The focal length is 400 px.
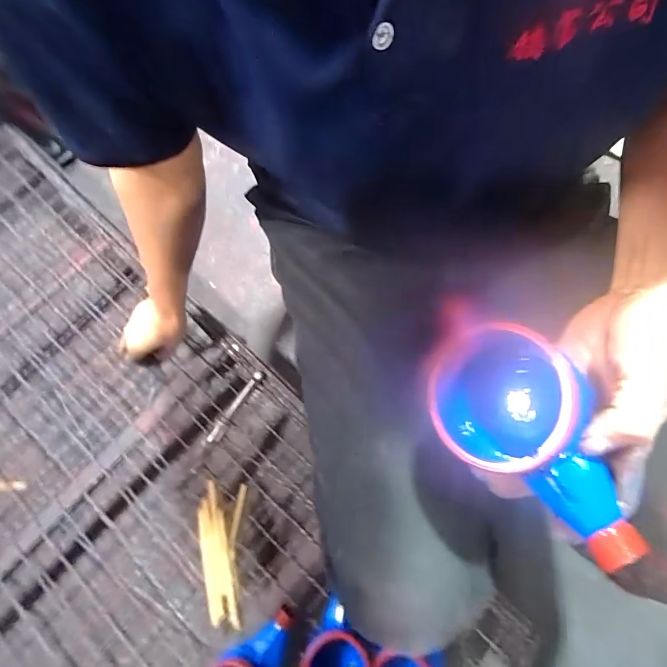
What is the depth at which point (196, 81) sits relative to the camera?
230 mm

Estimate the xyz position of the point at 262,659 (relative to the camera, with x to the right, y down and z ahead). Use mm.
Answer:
(-79, 386, 556)

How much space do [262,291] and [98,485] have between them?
15.64 inches

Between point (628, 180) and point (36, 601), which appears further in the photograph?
point (36, 601)

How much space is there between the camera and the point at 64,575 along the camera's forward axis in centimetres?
67.2

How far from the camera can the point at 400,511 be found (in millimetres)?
295

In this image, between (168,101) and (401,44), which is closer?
(401,44)

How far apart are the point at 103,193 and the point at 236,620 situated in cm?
79.8

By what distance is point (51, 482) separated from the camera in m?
0.68

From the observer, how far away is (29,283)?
0.74 m

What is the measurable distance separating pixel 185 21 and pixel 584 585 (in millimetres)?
922

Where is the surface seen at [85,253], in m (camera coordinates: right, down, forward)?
(-0.422, -0.147, 0.728)

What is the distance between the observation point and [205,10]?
0.588ft

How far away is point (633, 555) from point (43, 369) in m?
0.81

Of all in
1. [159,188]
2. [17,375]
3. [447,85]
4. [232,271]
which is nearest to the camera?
[447,85]

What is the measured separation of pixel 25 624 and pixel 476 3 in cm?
86.9

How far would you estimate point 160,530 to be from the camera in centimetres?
65.1

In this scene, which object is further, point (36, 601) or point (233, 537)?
point (36, 601)

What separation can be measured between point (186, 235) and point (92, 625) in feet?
1.82

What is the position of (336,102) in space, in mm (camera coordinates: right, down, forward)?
(2, -121, 195)

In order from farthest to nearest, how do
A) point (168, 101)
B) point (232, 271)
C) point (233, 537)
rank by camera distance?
point (232, 271) → point (233, 537) → point (168, 101)

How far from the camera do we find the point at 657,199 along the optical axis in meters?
0.24

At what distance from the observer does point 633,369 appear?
0.667 feet
